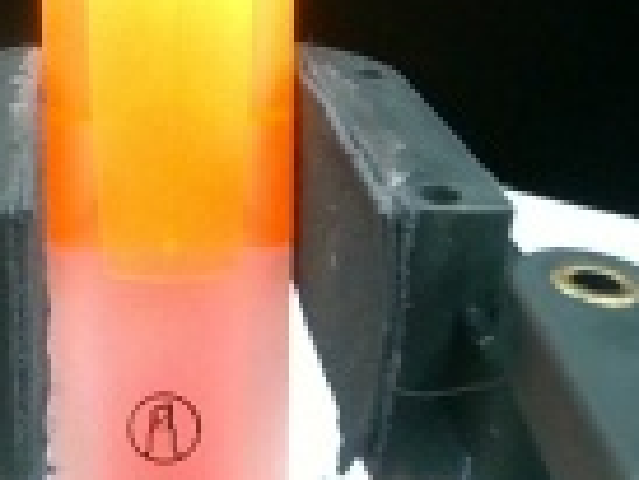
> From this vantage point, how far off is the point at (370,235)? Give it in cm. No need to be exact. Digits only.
8
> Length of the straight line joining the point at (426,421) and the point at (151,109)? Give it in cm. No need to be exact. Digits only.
3
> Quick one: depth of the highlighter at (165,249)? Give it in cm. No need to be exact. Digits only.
8
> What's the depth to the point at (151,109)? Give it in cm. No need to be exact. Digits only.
8
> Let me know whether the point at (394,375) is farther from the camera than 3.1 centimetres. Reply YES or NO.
YES
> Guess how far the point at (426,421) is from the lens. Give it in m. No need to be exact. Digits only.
0.08
